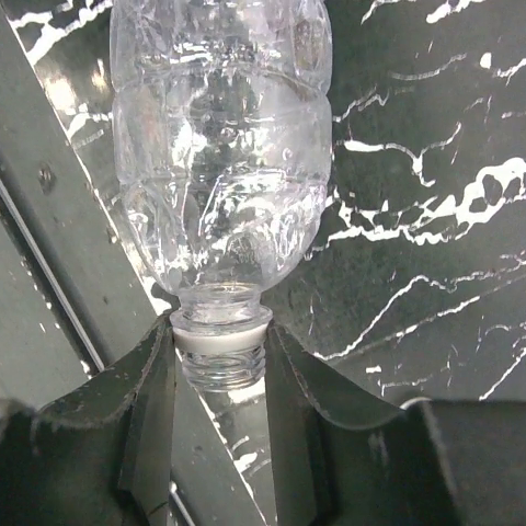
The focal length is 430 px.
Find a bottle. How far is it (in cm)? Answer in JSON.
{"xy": [224, 114], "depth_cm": 11.1}
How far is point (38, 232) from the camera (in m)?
0.205
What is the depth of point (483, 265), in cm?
22.7
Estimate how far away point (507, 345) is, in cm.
23.8
